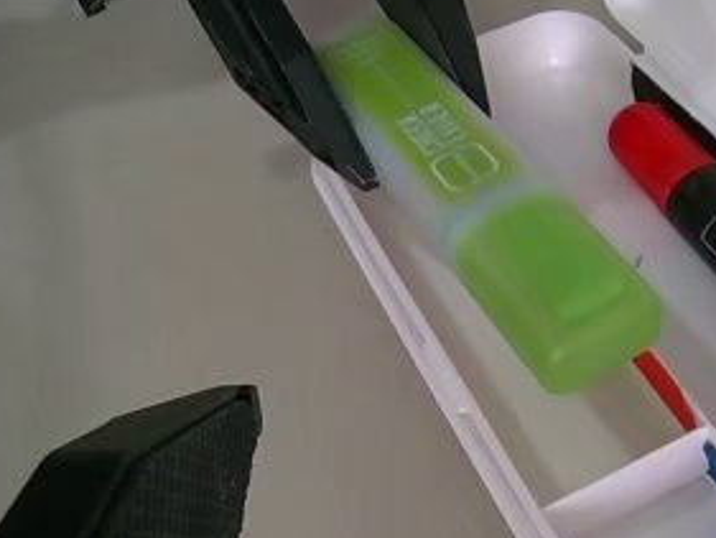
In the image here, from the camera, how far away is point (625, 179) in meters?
0.255

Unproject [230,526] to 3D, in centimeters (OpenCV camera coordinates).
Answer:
(-1.2, 2.4, 9.6)

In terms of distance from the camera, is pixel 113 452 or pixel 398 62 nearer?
pixel 113 452

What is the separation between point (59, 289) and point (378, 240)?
82 mm

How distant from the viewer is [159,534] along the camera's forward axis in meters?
0.079

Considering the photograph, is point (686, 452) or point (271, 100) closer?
point (686, 452)

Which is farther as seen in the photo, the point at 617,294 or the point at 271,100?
the point at 271,100

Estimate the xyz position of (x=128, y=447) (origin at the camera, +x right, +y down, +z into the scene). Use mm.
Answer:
(-17, 14, 80)

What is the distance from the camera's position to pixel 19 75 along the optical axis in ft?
1.104

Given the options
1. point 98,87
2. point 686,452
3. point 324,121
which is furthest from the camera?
point 98,87

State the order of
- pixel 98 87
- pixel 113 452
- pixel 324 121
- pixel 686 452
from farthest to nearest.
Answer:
1. pixel 98 87
2. pixel 324 121
3. pixel 686 452
4. pixel 113 452

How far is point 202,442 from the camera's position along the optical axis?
9.0cm

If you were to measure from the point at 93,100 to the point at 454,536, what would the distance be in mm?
186

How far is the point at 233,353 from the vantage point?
0.798ft

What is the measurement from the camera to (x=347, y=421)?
8.82 inches

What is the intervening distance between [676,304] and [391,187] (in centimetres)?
7.3

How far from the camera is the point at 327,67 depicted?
10.20 inches

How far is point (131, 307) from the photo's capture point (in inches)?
10.25

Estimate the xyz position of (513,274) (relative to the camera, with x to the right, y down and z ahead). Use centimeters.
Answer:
(3.2, 0.1, 20.8)

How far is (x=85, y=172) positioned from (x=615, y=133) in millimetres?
148

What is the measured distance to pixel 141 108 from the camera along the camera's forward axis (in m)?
0.314

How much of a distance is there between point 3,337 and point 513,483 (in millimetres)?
137

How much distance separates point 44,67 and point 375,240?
0.489ft
